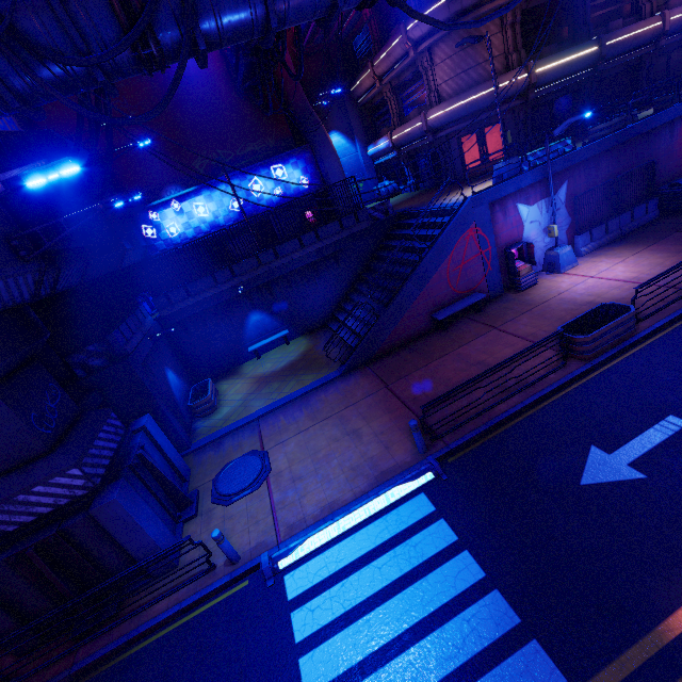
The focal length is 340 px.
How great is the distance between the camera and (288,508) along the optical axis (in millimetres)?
9273

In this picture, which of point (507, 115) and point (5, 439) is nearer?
point (5, 439)

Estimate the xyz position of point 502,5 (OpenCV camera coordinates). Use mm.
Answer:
(8485, -17614, 17922)

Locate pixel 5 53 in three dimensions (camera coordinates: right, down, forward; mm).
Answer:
(-5240, -4491, 5332)

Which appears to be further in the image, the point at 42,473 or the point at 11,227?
the point at 11,227

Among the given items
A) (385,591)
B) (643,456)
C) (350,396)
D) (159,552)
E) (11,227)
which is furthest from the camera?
(350,396)

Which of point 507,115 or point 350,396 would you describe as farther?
point 507,115

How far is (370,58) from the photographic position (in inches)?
1028

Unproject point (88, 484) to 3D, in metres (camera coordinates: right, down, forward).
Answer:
(-6.04, 3.43, 8.17)

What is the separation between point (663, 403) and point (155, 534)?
12930mm

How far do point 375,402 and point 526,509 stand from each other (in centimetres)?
574

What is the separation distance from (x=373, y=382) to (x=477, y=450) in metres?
5.06

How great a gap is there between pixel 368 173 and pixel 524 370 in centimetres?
2606

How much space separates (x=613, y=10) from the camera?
67.2 feet

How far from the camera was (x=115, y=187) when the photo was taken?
822 inches

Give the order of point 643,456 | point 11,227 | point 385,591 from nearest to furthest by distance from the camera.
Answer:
point 385,591, point 643,456, point 11,227

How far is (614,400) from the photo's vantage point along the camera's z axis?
348 inches

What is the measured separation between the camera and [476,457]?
346 inches

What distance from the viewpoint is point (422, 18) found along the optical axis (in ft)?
23.9

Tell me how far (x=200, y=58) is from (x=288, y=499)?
34.8 feet

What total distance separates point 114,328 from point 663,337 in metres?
18.3

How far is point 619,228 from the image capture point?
16.8 meters

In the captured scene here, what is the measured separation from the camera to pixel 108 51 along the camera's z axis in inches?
231
